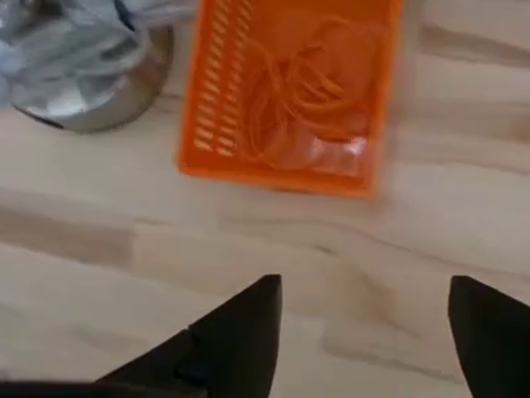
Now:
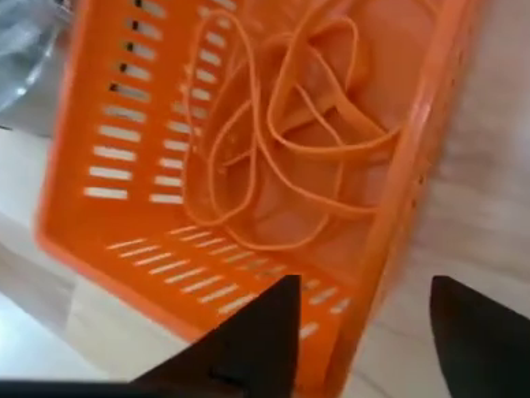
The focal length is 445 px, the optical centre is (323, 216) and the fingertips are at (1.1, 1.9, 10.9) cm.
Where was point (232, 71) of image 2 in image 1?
[254, 76]
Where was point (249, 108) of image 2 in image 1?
[275, 92]
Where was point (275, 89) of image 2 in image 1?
[288, 80]
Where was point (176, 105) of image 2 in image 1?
[228, 96]
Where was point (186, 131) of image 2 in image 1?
[232, 112]
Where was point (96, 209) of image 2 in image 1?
[200, 153]
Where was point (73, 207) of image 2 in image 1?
[192, 150]
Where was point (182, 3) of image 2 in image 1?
[229, 37]
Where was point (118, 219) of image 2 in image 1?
[209, 159]
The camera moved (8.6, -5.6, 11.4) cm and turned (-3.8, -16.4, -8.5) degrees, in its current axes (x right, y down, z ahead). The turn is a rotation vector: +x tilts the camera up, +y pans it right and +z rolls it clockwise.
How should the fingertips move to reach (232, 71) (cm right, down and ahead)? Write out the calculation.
In image 1: (254, 76)
Lens distortion: small
Corrected for the turn = (254, 76) rotated by (3.8, 16.4, 8.5) degrees = (406, 43)
Parallax in x = 406 - 232 = 174 px
Pixels from centre = 406 - 323 = 83 px
Depth = (focal length * move right - pixels from centre * move ahead) / parallax = (445 * 8.6 - 83 * 11.4) / 174 = (3827 - 946.2) / 174 = 2880.8 / 174 = 16.6 cm
Right of the camera = (x - centre x) * depth / focal length = (232 - 323) * 16.6 / 445 = -3.4 cm
Down from the camera = (y - centre y) * depth / focal length = (71 - 216) * 16.6 / 445 = -5.4 cm
From the fingertips = (right, down, depth) - fingertips = (-3.4, -5.4, 16.6) - (1.1, 1.9, 10.9) = (-4.5, -7.3, 5.7) cm
Between the fingers? no
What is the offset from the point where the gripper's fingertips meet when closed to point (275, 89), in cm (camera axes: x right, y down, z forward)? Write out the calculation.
In image 1: (288, 80)
Lens distortion: small
Corrected for the turn = (288, 80) rotated by (3.8, 16.4, 8.5) degrees = (441, 49)
Parallax in x = 441 - 275 = 166 px
Pixels from centre = 441 - 323 = 118 px
Depth = (focal length * move right - pixels from centre * move ahead) / parallax = (445 * 8.6 - 118 * 11.4) / 166 = (3827 - 1345.2) / 166 = 2481.8 / 166 = 15.0 cm
Right of the camera = (x - centre x) * depth / focal length = (275 - 323) * 15.0 / 445 = -1.6 cm
Down from the camera = (y - centre y) * depth / focal length = (89 - 216) * 15.0 / 445 = -4.3 cm
From the fingertips = (right, down, depth) - fingertips = (-1.6, -4.3, 15.0) - (1.1, 1.9, 10.9) = (-2.7, -6.2, 4.1) cm
Between the fingers? no
